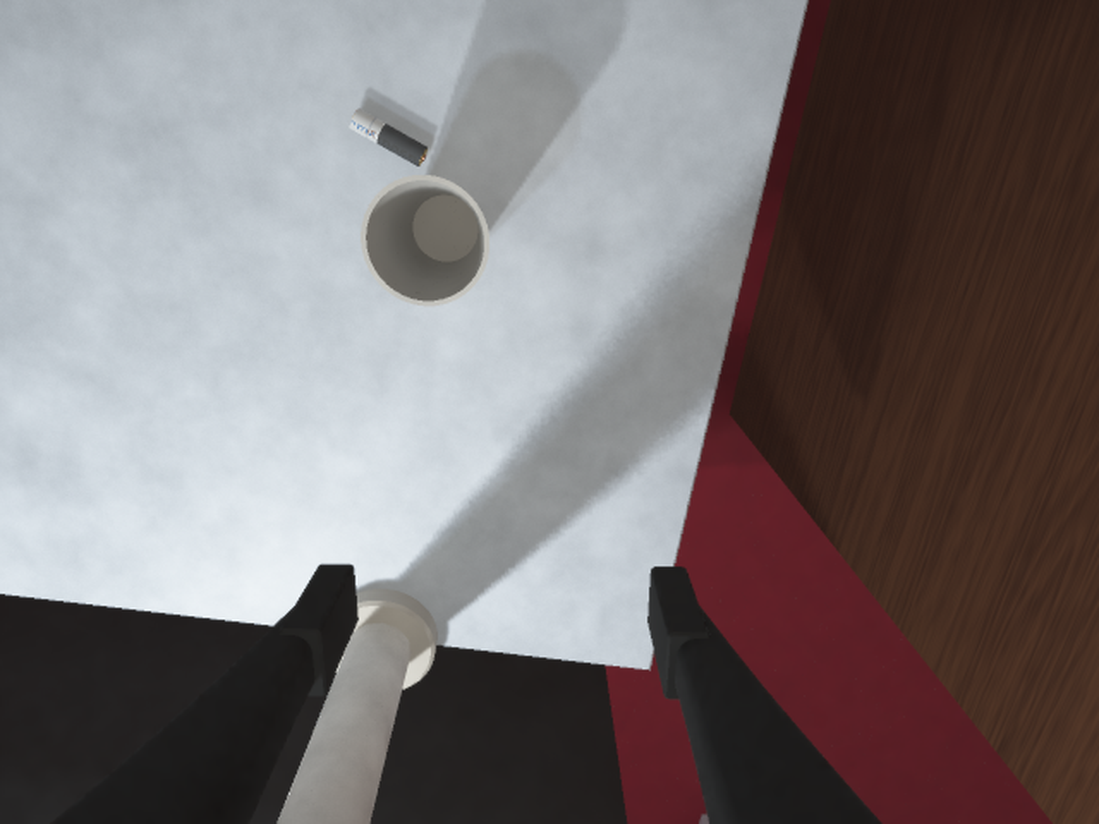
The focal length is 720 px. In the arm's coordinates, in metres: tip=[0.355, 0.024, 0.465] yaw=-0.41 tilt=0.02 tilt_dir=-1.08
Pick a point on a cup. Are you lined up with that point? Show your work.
Cup: at (425, 241)
Where the gripper would land: (525, 305)
Error right in the picture ≈ -0.070 m
Error up in the picture ≈ 0.045 m
Picture right, in the arm's axes = (cos(yaw), sin(yaw)) = (cos(-0.41), sin(-0.41)) = (0.917, -0.399)
Picture up, in the arm's axes = (-sin(yaw), cos(yaw)) = (0.399, 0.917)
Move = error right × picture right + error up × picture up = -0.070 × (0.917, -0.399) + 0.045 × (0.399, 0.917) = (-0.046, 0.069) m
Target = tip + move = (0.355, 0.024) + (-0.046, 0.069) = (0.309, 0.093) m
Distance to move = √((-0.046)² + 0.069²) = 0.083 m
Lined up (within 0.02 m)? 0.083 ≥ 0.02, so no
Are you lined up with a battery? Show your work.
Battery: at (388, 138)
Where the gripper would land: (525, 305)
Error right in the picture ≈ -0.089 m
Error up in the picture ≈ 0.112 m
Picture right, in the arm's axes = (cos(yaw), sin(yaw)) = (cos(-0.41), sin(-0.41)) = (0.917, -0.399)
Picture up, in the arm's axes = (-sin(yaw), cos(yaw)) = (0.399, 0.917)
Move = error right × picture right + error up × picture up = -0.089 × (0.917, -0.399) + 0.112 × (0.399, 0.917) = (-0.037, 0.138) m
Target = tip + move = (0.355, 0.024) + (-0.037, 0.138) = (0.318, 0.162) m
Distance to move = √((-0.037)² + 0.138²) = 0.143 m
Lined up (within 0.02 m)? 0.143 ≥ 0.02, so no
